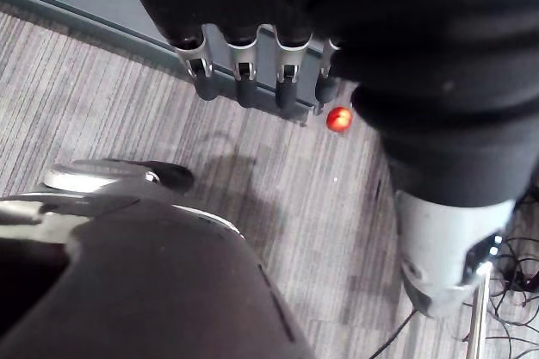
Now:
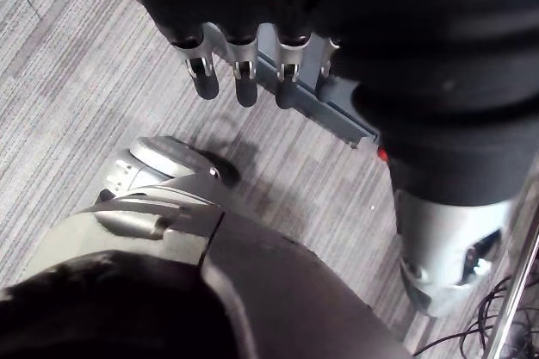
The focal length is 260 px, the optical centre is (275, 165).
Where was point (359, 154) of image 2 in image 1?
[310, 131]
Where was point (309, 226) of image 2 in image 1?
[278, 213]
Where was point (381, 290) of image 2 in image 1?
[363, 258]
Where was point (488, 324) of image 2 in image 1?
hidden
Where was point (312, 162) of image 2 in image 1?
[264, 149]
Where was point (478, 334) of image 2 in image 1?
hidden
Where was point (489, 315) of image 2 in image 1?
hidden
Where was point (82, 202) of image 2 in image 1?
hidden
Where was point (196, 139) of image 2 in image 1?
[137, 153]
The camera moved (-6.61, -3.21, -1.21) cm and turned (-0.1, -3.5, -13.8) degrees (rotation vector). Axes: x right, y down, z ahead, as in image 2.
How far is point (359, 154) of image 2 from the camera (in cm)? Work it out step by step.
In image 1: (310, 131)
Lens distortion: small
With the camera's turn undone = (310, 131) rotated by (0.1, 3.5, 13.8) degrees = (333, 142)
Parallax in x = 333 - 359 = -26 px
Pixels from centre = 333 - 275 = 58 px
Depth = (focal length * move right - pixels from centre * move ahead) / parallax = (260 * (-6.61) - 58 * (-1.21)) / (-26) = (-1718.6 - (-70.18)) / (-26) = -1648.42 / (-26) = 63.4 cm
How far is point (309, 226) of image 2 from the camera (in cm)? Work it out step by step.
In image 1: (278, 213)
Lens distortion: small
With the camera's turn undone = (278, 213) rotated by (0.1, 3.5, 13.8) degrees = (282, 214)
Parallax in x = 282 - 309 = -27 px
Pixels from centre = 282 - 275 = 7 px
Depth = (focal length * move right - pixels from centre * move ahead) / parallax = (260 * (-6.61) - 7 * (-1.21)) / (-27) = (-1718.6 - (-8.47)) / (-27) = -1710.13 / (-27) = 63.3 cm
